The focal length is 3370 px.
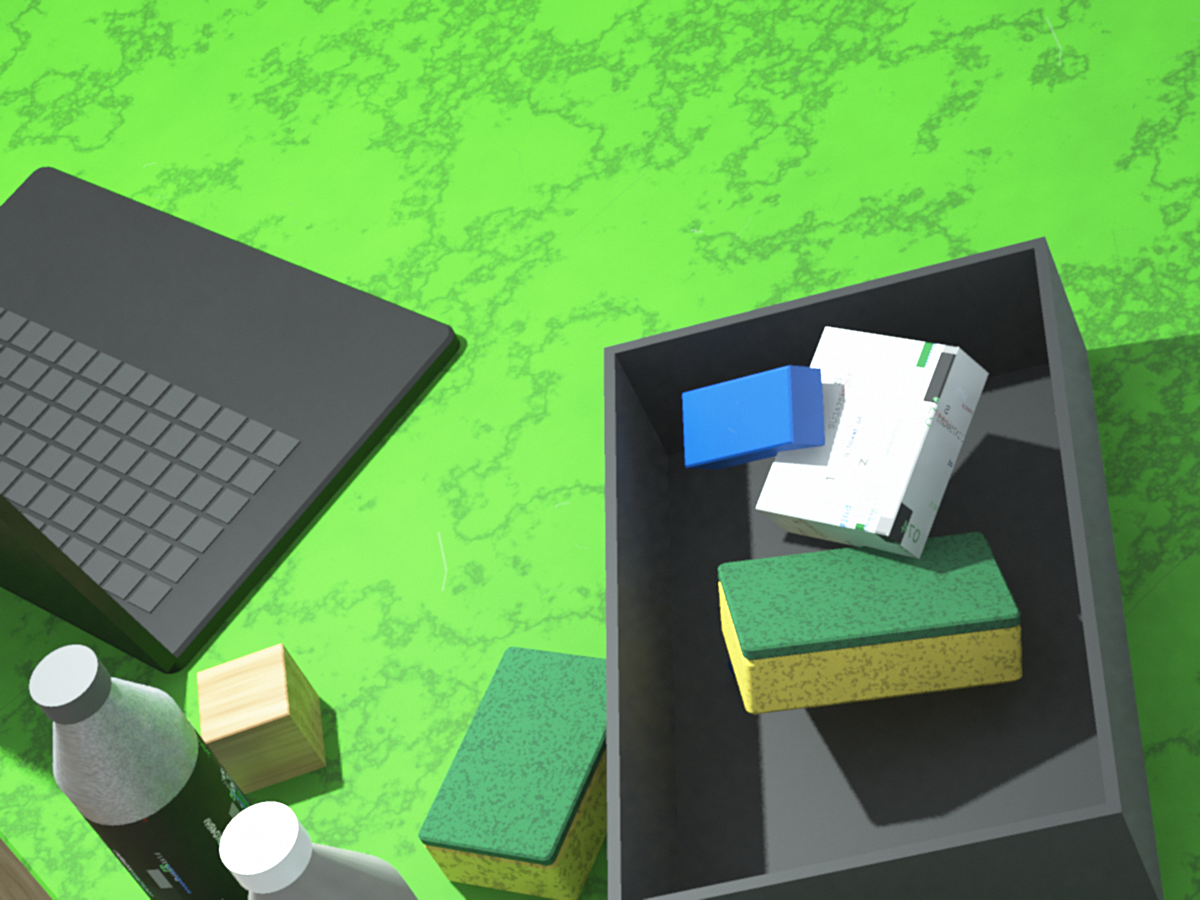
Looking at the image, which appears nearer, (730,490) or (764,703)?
(764,703)

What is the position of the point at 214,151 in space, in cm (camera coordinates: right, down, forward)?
(-20.5, -15.9, 179.1)

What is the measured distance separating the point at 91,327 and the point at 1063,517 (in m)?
0.546

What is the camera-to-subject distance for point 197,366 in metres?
1.667

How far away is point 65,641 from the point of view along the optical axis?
62.70 inches

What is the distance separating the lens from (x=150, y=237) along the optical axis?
1.744 metres

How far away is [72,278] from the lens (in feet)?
5.725

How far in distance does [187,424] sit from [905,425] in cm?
41.8

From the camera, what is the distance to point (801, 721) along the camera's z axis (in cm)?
140.6

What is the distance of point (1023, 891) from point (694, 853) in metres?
0.163

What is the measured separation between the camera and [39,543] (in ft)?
4.793

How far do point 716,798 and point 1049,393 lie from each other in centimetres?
23.8

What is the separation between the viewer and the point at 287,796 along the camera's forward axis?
1.482 meters

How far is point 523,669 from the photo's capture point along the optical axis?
1435 millimetres

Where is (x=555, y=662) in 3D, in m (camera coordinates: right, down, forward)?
(-0.019, 0.090, 1.431)

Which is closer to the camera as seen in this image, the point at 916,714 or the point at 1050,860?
the point at 1050,860

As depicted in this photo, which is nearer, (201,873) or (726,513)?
(201,873)
